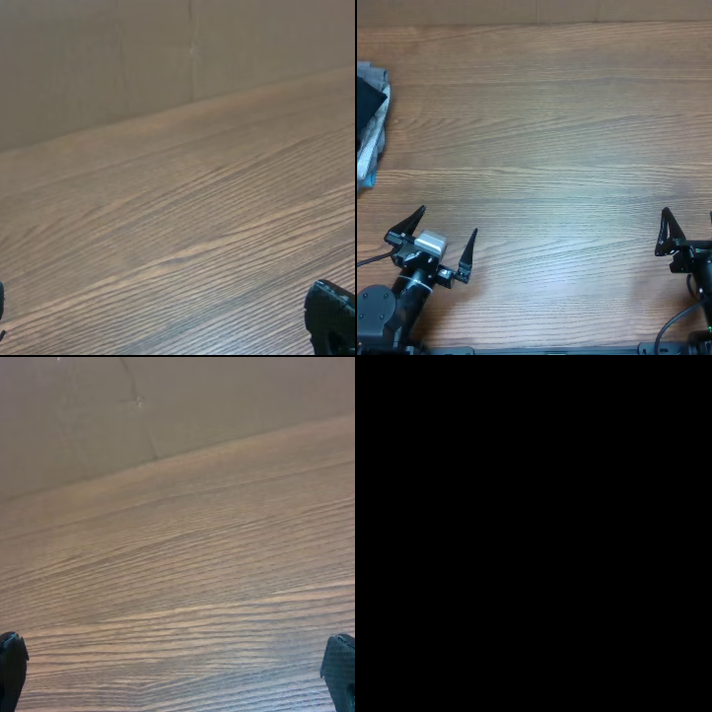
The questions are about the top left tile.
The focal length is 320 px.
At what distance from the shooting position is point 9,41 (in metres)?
0.488

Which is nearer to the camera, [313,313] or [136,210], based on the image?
[313,313]

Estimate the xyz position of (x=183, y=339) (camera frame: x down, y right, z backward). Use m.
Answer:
(0.130, 0.005, -0.255)

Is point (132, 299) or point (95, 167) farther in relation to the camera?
point (95, 167)

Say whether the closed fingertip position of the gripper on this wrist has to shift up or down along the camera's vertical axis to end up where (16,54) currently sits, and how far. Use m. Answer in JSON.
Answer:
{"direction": "up", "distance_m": 0.233}

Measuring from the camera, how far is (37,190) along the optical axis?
0.445m

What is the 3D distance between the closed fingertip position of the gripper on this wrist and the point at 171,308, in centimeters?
20.2

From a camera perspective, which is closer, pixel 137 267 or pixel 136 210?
pixel 137 267

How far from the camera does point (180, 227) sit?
1.201 feet

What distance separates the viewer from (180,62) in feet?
2.102

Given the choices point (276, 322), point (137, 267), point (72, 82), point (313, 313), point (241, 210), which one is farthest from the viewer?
point (72, 82)

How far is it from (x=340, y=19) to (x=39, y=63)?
69.8cm

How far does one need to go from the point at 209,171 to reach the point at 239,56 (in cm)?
35.4

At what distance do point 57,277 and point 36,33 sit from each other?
15.61 inches

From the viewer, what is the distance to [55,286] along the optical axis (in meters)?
0.304

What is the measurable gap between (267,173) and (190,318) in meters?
0.245

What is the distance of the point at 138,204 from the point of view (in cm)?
40.6

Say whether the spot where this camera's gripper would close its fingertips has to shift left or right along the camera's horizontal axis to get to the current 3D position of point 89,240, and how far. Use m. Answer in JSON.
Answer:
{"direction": "left", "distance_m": 0.093}

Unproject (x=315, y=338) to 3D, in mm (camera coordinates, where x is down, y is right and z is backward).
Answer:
(46, 39, -93)

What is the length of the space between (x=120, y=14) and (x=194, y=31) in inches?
6.02

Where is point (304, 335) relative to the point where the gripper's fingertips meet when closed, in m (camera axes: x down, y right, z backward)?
(0.089, 0.106, -0.161)

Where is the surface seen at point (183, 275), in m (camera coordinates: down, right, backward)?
(0.095, 0.006, -0.309)

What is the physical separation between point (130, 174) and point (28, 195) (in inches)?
5.78

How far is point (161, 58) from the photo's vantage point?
0.617 metres

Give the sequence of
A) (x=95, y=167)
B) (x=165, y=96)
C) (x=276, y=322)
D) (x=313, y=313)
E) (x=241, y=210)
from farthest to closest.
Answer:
(x=165, y=96), (x=95, y=167), (x=241, y=210), (x=276, y=322), (x=313, y=313)

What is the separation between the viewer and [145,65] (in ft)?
1.998

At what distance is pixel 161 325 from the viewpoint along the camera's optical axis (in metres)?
0.267
